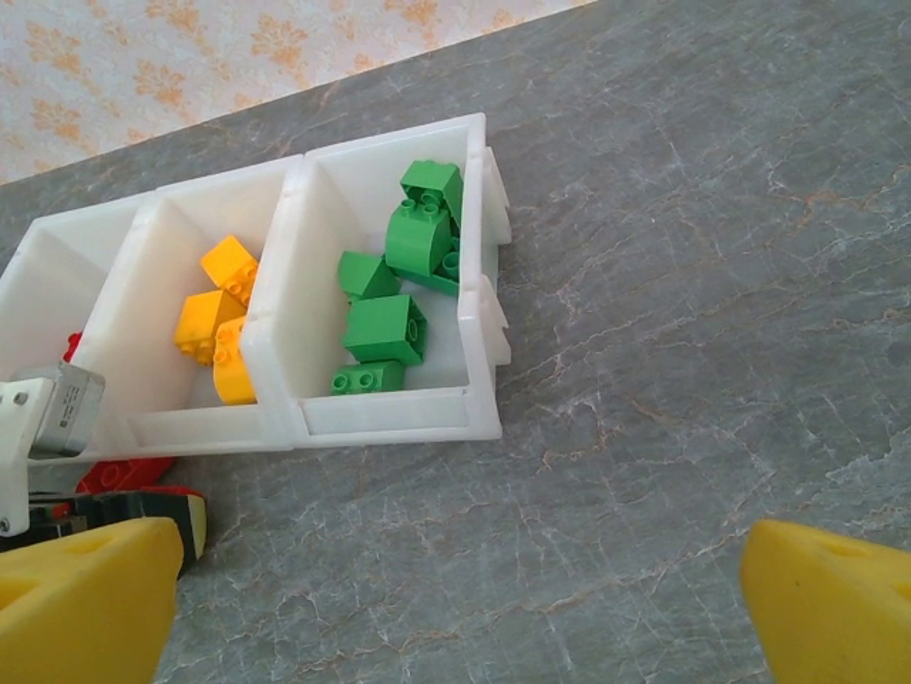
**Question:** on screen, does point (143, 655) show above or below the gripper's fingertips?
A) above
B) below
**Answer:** B)

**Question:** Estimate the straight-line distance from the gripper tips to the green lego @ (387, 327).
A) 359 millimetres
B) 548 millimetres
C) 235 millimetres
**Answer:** C)

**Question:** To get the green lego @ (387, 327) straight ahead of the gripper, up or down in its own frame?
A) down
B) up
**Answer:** A)

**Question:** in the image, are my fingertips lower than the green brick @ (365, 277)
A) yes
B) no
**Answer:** A)

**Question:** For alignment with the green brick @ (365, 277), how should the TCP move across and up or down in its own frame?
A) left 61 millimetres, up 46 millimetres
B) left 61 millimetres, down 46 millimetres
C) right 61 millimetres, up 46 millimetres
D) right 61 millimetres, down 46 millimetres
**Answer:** B)

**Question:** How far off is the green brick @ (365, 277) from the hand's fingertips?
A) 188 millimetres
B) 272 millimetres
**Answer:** B)

